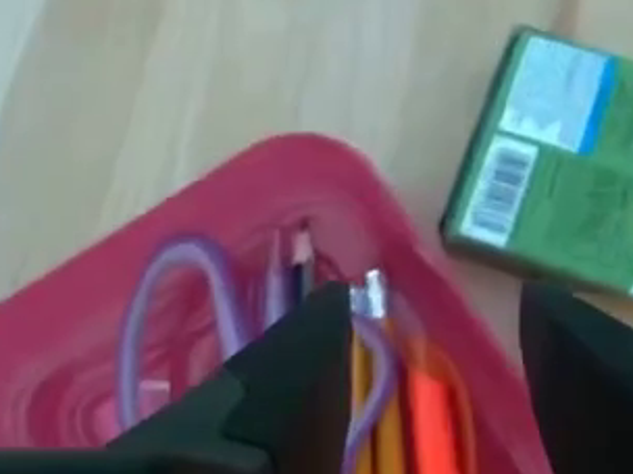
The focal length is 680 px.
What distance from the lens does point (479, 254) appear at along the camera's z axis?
0.197 m

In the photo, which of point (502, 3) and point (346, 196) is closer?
point (346, 196)

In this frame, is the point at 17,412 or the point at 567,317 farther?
the point at 17,412

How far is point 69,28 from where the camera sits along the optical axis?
25.1cm

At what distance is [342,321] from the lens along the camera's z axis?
0.301 ft

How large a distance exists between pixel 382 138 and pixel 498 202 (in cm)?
5.4

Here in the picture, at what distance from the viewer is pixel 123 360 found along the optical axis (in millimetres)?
199

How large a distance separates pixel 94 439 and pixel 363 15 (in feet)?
0.539

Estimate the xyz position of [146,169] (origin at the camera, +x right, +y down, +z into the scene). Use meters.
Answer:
(-0.056, -0.023, 0.232)

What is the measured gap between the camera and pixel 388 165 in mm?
222

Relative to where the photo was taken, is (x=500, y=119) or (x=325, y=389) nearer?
(x=325, y=389)

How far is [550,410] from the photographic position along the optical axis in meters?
0.091

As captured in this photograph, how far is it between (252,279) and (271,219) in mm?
18

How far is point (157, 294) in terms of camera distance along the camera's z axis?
0.202 m

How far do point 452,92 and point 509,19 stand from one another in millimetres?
35

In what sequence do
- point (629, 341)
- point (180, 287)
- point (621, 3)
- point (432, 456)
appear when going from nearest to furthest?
point (629, 341) < point (432, 456) < point (180, 287) < point (621, 3)

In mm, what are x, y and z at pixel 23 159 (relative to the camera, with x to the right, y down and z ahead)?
(-99, -27, 239)

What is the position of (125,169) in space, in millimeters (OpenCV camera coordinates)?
(-63, -23, 233)

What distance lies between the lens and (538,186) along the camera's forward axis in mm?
185

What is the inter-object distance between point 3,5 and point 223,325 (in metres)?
0.159

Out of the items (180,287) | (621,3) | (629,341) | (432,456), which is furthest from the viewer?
(621,3)

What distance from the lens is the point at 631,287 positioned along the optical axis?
0.571 ft

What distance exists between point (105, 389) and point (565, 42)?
0.572 feet
